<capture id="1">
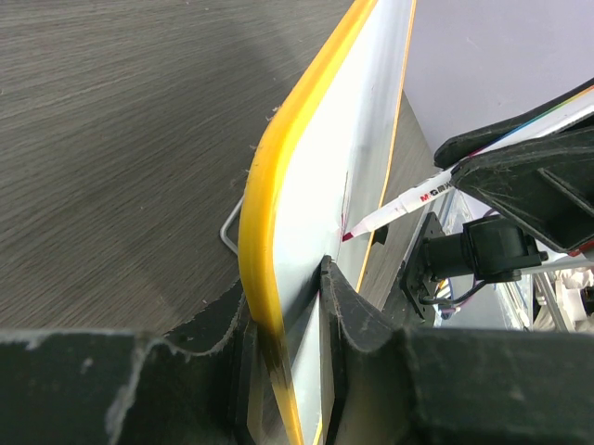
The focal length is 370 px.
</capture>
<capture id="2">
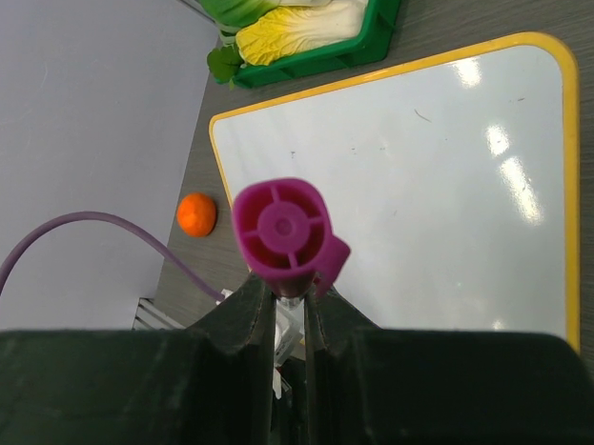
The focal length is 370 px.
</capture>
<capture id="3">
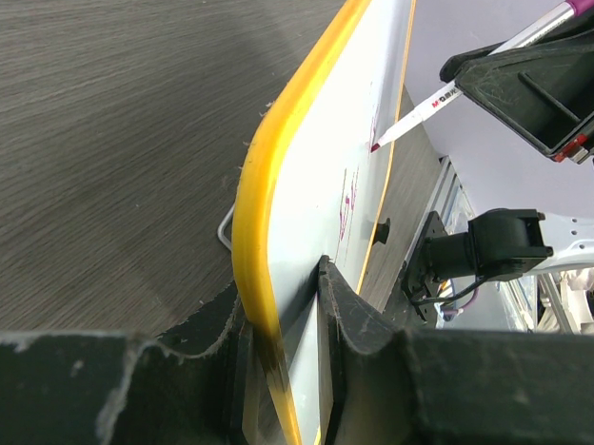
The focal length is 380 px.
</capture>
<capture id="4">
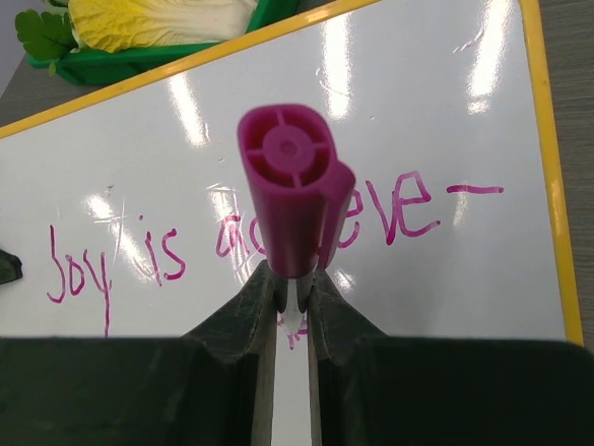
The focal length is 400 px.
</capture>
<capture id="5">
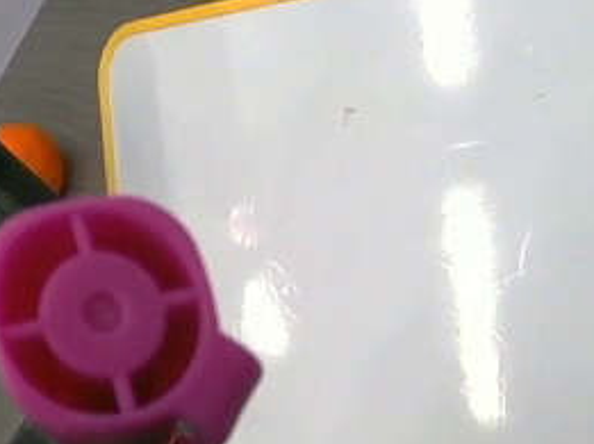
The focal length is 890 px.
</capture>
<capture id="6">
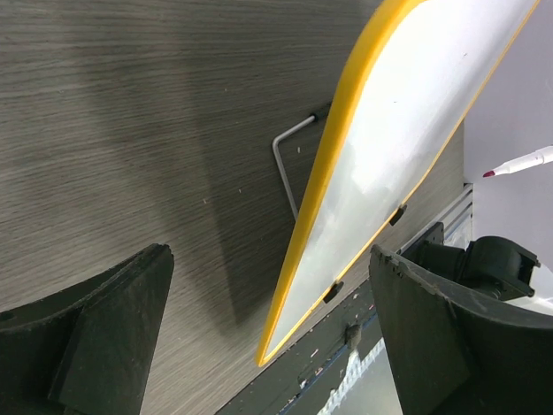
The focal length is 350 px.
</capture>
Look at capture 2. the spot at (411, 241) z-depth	27.6 centimetres
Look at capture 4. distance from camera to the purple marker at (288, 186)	5.3 centimetres
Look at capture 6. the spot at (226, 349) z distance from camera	28.8 centimetres
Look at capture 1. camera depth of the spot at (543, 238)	17.8 centimetres
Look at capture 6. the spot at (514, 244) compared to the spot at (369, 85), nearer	the spot at (369, 85)
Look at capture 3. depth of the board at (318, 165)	11.3 centimetres
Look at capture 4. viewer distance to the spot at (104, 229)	22.3 centimetres
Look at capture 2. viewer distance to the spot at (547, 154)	20.2 centimetres
